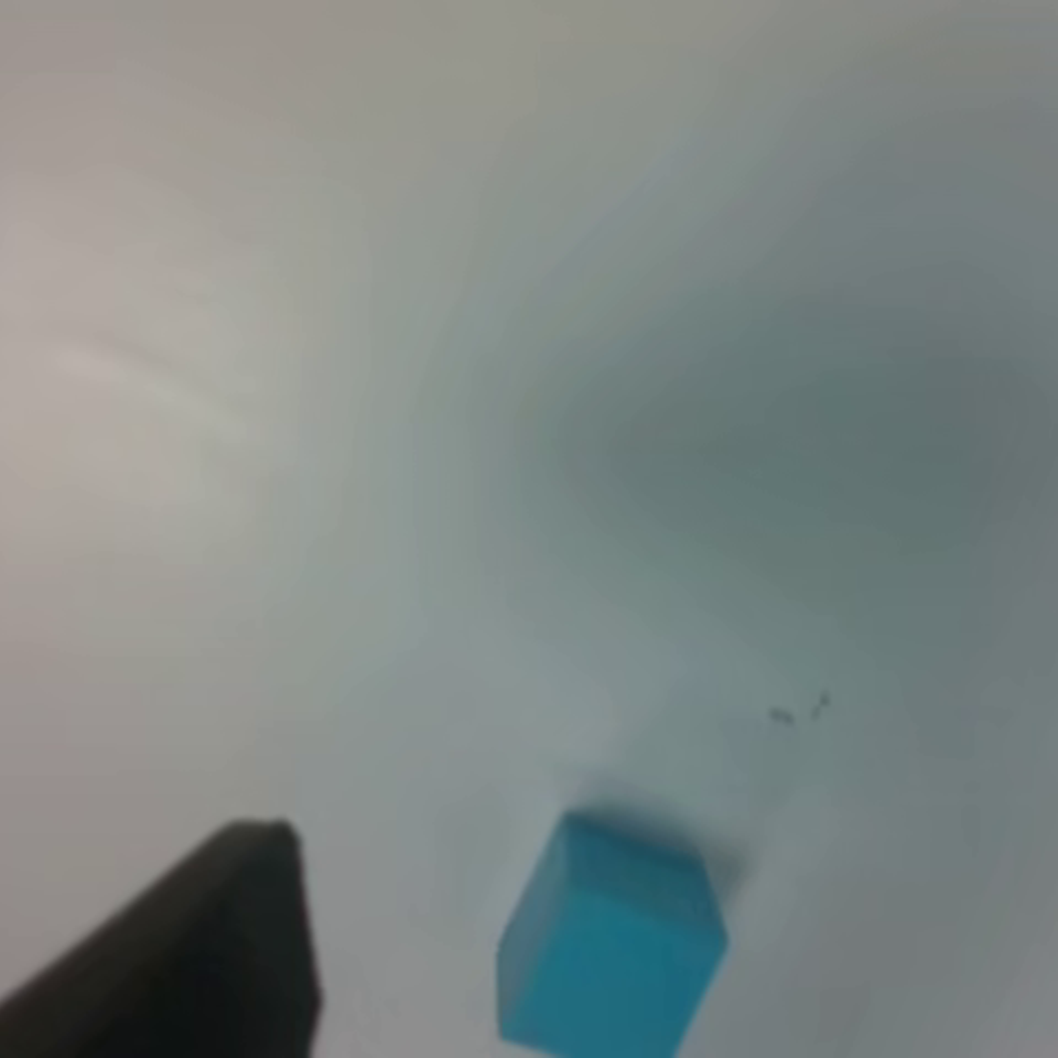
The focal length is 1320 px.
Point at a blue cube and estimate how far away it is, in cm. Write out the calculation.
Pixel: (613, 937)
Opposite edges: (519, 903), (706, 991)
Size in the image = sqrt((706 - 519)^2 + (991 - 903)^2) = 207 px
Real size: about 5.1 cm
Distance from the camera = focal length * real size / size in the image = 1320 * 5.1 / 207 = 32.5 cm
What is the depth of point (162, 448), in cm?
29.7
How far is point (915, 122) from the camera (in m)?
0.306
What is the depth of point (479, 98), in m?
0.290
